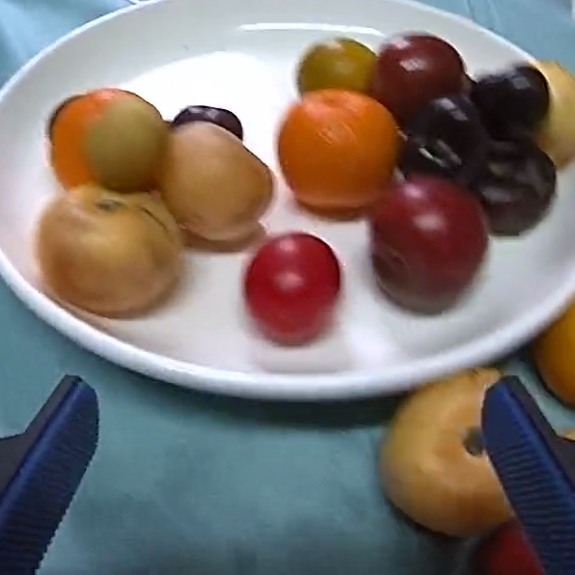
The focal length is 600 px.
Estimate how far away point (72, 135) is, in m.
0.196
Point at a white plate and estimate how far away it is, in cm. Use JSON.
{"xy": [226, 48], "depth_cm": 30.7}
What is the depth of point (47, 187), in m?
0.224
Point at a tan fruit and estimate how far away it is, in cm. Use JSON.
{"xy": [107, 249], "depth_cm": 16.4}
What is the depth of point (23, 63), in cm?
31.1
